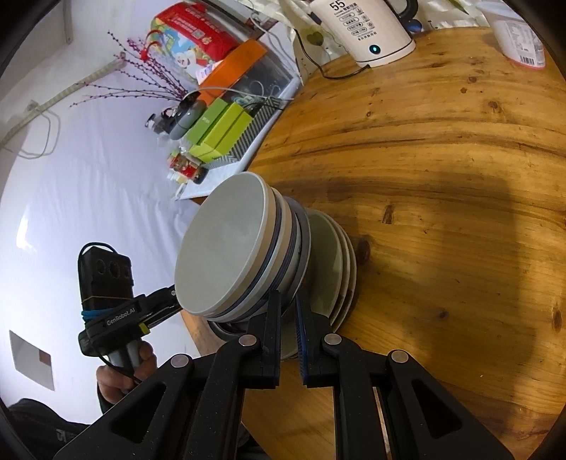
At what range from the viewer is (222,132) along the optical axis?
512 mm

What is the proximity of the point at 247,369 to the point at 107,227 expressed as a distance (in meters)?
1.198

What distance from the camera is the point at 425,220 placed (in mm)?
144

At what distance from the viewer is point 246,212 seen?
171 mm

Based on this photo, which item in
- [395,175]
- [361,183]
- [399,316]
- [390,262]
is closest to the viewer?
[399,316]

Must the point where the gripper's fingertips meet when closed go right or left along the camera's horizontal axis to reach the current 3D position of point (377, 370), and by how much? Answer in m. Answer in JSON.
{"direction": "right", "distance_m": 0.033}

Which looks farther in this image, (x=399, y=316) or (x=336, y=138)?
(x=336, y=138)

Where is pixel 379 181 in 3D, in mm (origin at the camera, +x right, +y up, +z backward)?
(95, 58, -192)

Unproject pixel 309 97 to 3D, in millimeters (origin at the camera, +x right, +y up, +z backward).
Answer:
(60, 323, -414)

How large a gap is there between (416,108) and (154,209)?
117.3cm

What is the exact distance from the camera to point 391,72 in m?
0.248

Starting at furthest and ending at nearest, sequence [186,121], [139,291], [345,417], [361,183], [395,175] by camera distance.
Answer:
[139,291] → [186,121] → [361,183] → [395,175] → [345,417]

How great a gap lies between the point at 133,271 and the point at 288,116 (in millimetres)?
1098

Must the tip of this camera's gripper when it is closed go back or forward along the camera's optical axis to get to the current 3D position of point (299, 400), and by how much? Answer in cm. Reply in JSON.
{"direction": "forward", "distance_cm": 2.0}

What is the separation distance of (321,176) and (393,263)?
151mm

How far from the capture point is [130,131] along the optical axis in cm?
81.8

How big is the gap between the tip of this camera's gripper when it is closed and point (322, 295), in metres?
0.032

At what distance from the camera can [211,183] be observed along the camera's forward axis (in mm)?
631

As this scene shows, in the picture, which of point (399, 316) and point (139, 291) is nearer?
point (399, 316)

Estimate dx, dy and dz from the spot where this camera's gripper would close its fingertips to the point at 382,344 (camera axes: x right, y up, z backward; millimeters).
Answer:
(69, -37, 0)

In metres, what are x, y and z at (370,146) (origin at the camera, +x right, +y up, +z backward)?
(0.101, 0.108, -0.219)

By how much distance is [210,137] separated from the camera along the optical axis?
50.1cm

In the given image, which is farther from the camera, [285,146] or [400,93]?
[285,146]

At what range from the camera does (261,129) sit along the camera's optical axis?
531 millimetres

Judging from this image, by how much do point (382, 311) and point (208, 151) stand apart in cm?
59.6

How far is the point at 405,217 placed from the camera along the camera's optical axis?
0.159m

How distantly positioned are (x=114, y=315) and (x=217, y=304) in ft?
0.378
